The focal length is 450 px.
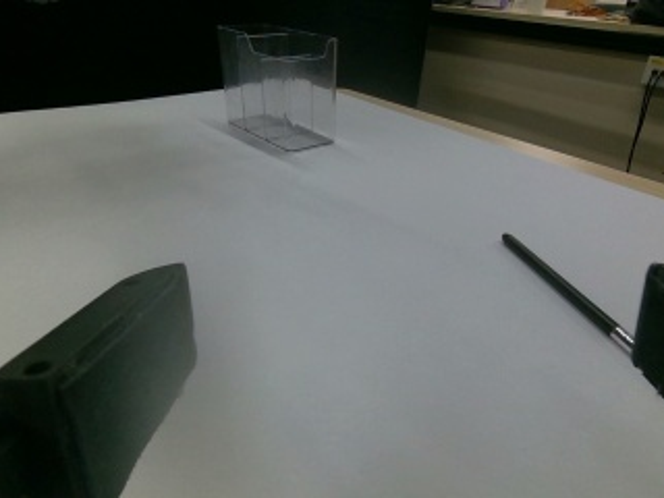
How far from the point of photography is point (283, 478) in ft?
0.513

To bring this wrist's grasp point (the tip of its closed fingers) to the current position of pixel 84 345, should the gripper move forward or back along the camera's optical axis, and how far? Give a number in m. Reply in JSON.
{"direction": "back", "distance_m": 0.049}

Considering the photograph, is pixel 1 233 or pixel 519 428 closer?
pixel 519 428

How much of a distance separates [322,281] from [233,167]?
0.633ft

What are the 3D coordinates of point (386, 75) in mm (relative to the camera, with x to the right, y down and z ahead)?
(157, -490, 1264)

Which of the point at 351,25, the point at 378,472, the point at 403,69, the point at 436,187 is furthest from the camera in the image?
the point at 403,69

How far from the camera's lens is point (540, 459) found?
0.158m

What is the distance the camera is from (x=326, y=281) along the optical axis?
0.847 feet

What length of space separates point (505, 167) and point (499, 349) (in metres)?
0.258

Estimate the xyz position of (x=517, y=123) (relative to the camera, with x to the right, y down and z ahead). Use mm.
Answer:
(658, -445, 1541)

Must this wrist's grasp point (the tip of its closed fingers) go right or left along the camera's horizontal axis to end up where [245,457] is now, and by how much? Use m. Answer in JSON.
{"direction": "left", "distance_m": 0.049}

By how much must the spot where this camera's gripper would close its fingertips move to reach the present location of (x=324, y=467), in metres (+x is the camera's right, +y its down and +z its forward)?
(-0.021, 0.071, 0.048)

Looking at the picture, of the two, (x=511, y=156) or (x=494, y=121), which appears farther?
(x=494, y=121)

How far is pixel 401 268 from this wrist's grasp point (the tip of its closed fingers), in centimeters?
15.8

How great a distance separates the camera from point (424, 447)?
16.5 centimetres

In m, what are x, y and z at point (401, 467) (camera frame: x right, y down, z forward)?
(0.025, 0.078, 0.158)

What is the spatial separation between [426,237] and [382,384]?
0.134m

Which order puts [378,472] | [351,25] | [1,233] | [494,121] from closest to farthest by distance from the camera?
[378,472], [1,233], [351,25], [494,121]

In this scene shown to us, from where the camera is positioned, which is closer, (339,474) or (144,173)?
(339,474)

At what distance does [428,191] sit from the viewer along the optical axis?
1.197ft

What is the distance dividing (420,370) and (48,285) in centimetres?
20.5

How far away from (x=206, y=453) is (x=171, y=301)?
0.109 metres

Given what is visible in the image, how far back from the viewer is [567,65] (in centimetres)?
135.0

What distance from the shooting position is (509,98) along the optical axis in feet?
5.015

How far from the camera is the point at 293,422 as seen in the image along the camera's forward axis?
176 mm

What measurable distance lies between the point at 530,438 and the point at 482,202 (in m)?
0.219

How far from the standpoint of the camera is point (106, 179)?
38.1 cm
